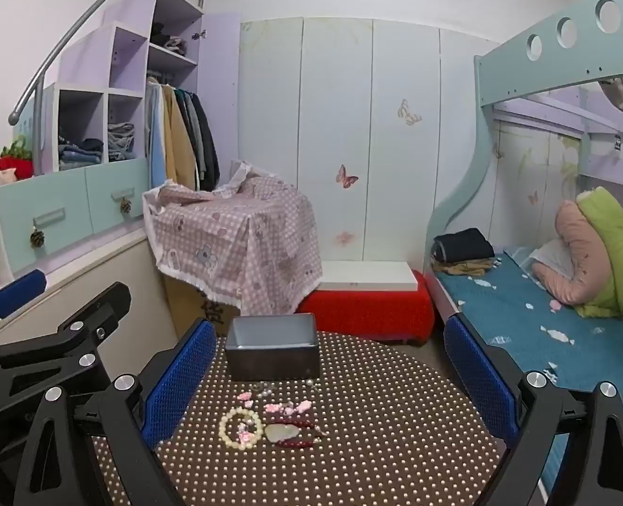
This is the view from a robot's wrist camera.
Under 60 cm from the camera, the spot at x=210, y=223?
Nope.
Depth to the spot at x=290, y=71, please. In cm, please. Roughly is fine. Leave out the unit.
143
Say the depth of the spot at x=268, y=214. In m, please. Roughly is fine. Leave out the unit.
1.08
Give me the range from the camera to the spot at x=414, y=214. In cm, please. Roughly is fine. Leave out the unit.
162
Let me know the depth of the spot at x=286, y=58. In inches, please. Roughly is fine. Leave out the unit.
55
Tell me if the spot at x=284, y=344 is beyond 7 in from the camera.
Yep.
